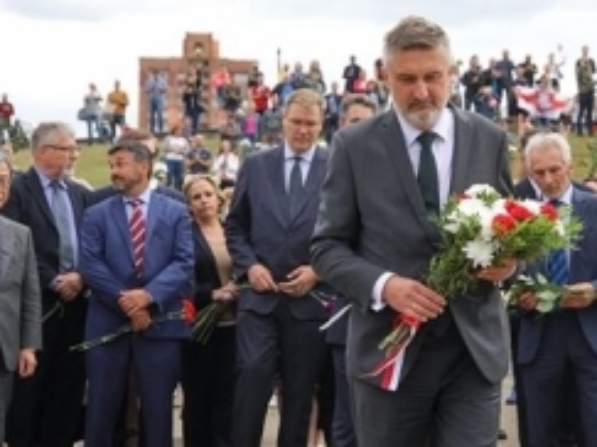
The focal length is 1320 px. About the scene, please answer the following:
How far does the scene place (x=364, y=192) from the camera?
483 cm

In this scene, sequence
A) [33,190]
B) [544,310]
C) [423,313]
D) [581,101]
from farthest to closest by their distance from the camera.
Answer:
[581,101] → [33,190] → [544,310] → [423,313]

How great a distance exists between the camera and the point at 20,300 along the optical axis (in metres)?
7.68

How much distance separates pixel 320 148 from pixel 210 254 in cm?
132

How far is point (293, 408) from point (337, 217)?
11.0ft

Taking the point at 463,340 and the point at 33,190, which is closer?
the point at 463,340

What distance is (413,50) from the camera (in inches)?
184

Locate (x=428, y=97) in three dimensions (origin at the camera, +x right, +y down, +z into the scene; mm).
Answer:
(468, -455, 4711)

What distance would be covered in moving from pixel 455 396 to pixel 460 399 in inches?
1.0

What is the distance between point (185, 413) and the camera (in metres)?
9.33

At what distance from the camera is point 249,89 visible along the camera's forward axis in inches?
1413

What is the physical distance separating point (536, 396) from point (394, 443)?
9.35 ft

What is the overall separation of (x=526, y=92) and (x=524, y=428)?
25.7 m

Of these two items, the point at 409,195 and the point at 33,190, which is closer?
the point at 409,195

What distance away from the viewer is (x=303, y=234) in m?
7.92

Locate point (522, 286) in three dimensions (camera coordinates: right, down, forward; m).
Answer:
(1.20, 0.34, 6.99)

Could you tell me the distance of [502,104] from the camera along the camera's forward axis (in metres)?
33.6

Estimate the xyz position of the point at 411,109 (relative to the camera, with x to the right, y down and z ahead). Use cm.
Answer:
(41, -41, 476)

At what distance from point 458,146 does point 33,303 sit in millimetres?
3658

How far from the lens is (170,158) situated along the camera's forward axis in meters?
20.1

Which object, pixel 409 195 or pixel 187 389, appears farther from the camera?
pixel 187 389

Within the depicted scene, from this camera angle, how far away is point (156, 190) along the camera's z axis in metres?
8.70

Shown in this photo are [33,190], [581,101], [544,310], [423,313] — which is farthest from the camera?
[581,101]
